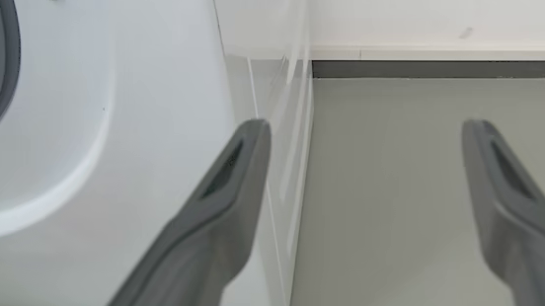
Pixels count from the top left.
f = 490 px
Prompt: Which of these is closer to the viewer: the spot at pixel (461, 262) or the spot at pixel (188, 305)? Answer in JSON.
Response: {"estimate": "spot at pixel (188, 305)"}

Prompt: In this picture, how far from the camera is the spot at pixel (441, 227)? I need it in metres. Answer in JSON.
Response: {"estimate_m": 0.703}

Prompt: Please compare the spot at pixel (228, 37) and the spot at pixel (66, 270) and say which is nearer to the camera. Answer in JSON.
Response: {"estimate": "spot at pixel (228, 37)"}

